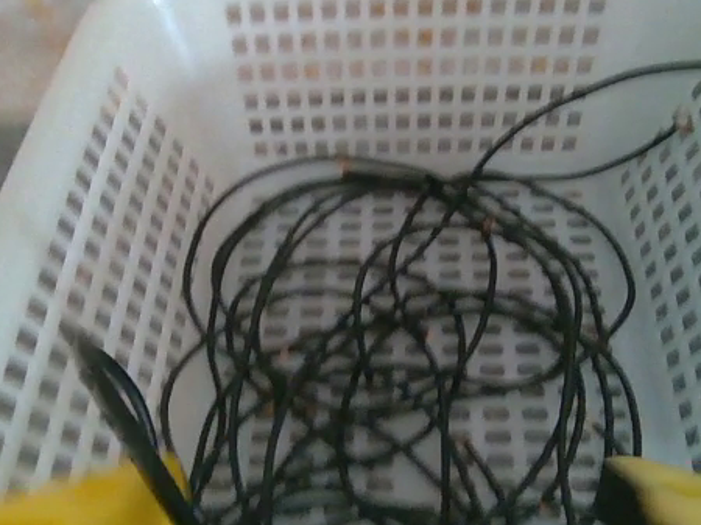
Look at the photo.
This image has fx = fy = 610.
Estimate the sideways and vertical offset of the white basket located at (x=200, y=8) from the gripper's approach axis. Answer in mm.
81 mm left and 58 mm up.

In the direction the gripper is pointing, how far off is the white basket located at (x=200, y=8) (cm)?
Roughly 21 cm.

